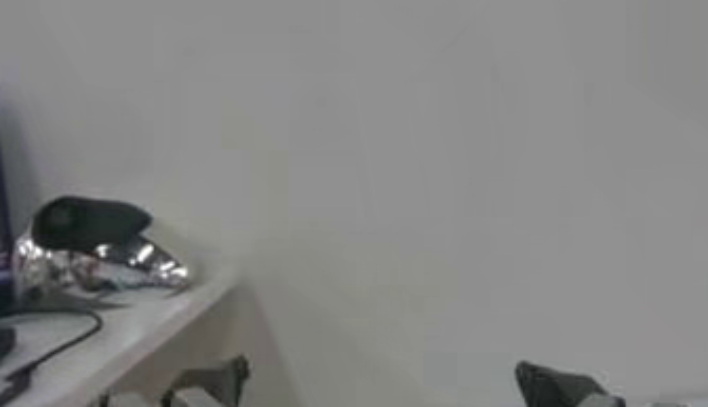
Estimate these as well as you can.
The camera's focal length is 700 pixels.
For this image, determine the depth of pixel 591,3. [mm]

Roughly 662 millimetres.

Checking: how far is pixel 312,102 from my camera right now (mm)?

About 734 millimetres.

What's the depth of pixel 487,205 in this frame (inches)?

About 27.9 inches from the camera.

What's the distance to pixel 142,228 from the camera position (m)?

Roughly 0.723 metres from the viewpoint.

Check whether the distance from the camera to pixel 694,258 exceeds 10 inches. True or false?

True

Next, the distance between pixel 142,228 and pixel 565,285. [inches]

Around 17.3 inches, point to point.

